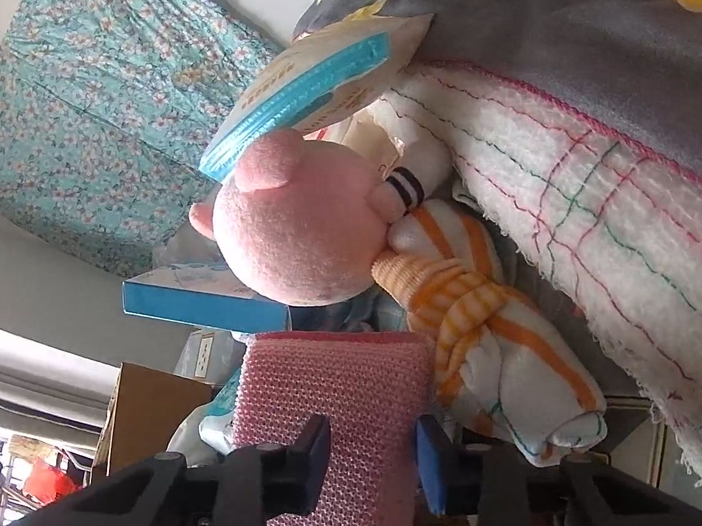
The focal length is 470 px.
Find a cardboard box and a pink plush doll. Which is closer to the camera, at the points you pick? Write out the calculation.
Cardboard box: pixel (148, 405), depth ~ 48.5 cm
Pink plush doll: pixel (303, 213), depth ~ 16.3 cm
Comparison: 16.3 < 48.5
Closer to the camera: pink plush doll
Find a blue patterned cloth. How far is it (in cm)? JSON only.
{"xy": [117, 70], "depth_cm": 143.1}
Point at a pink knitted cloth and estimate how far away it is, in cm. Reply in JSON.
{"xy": [371, 383], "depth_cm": 13.6}
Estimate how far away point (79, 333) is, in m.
1.610
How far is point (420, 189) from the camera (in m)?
0.165
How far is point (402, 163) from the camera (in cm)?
16.6
